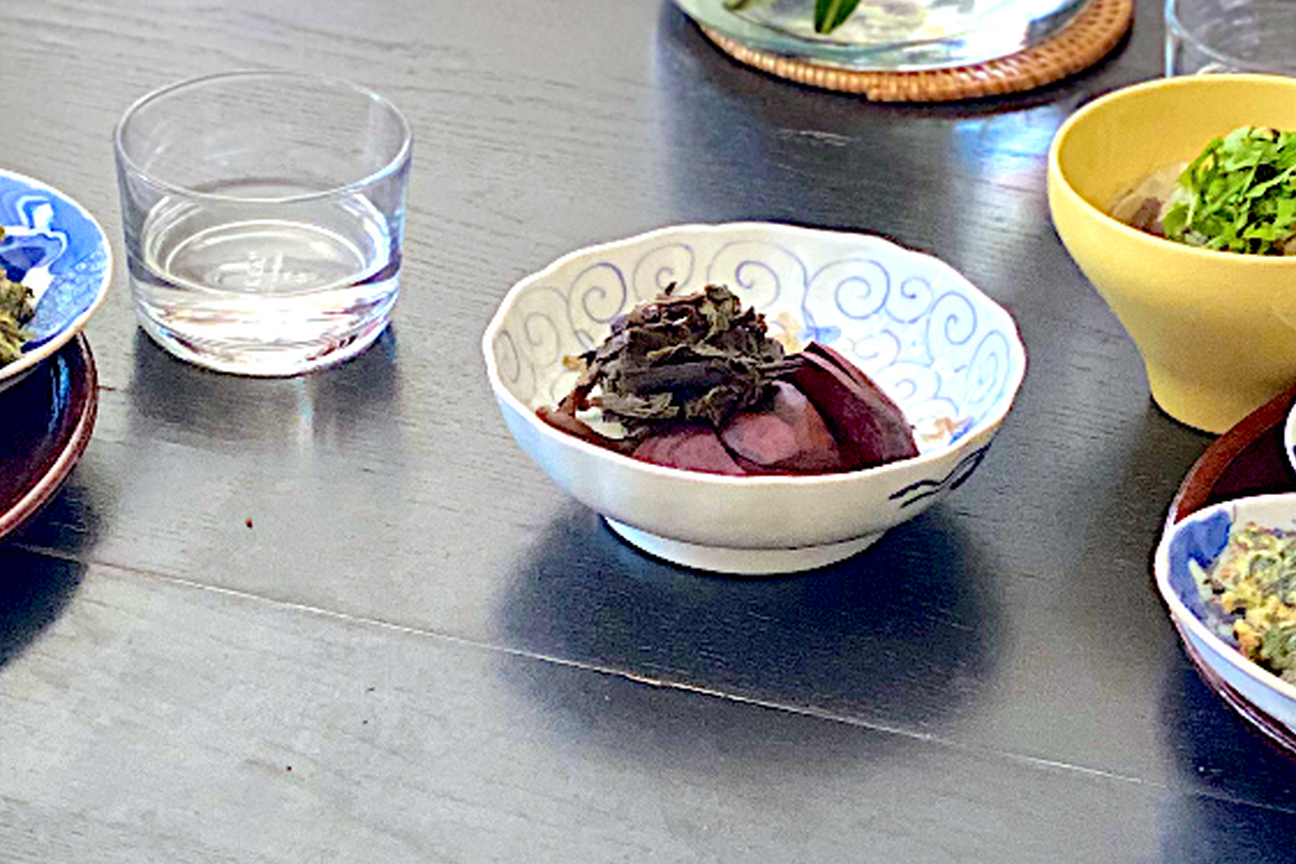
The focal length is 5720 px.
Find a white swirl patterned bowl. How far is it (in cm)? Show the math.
Position in the image: (805, 301)
Endpoints: (488, 382), (1022, 382)
Size in the image = 1022 − 488 = 534 px
Real size ≈ 14.7 cm
Distance from the camera = focal length × real size ÷ size in the image = 5720 × 14.7 ÷ 534 = 157.5 cm
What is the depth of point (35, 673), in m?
1.497
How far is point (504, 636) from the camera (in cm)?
151.7
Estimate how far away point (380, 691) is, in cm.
149.4
